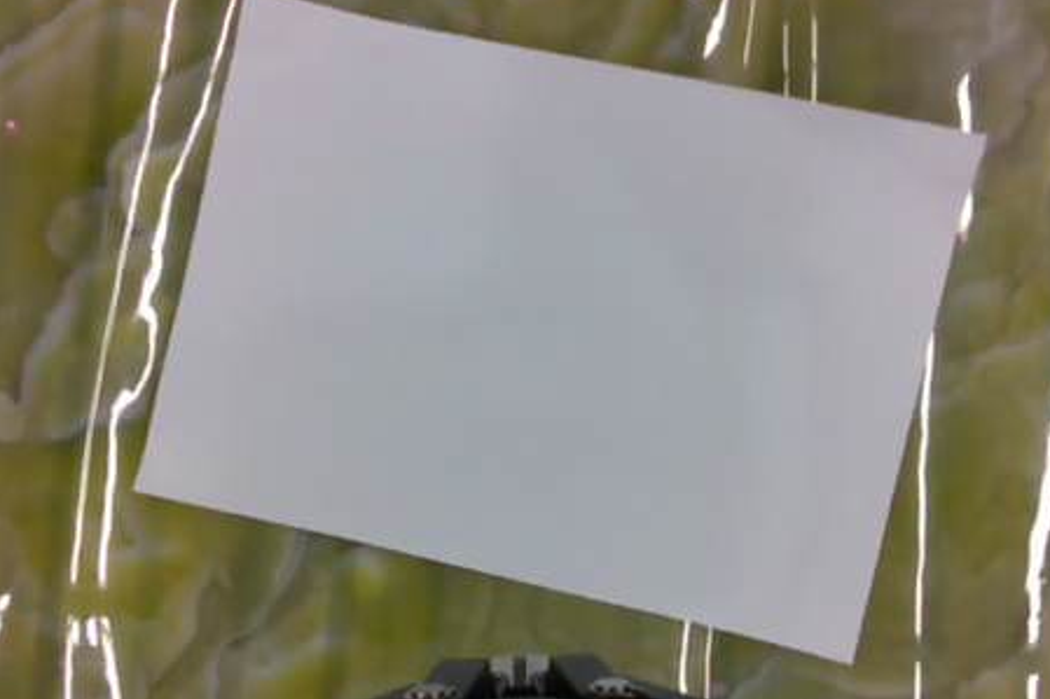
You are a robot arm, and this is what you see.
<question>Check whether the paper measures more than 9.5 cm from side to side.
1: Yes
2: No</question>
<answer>1: Yes</answer>
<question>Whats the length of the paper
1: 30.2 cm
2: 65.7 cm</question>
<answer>1: 30.2 cm</answer>
